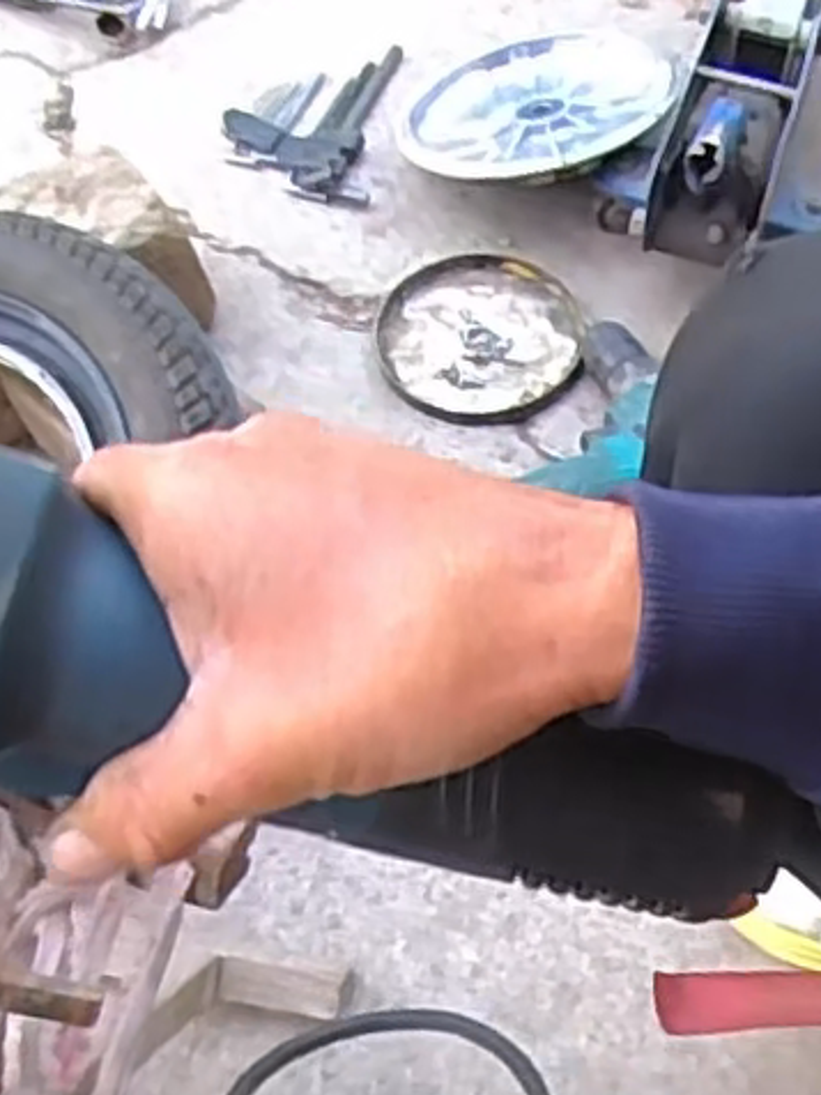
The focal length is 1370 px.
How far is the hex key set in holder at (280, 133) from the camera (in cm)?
107.5
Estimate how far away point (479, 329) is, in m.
0.97
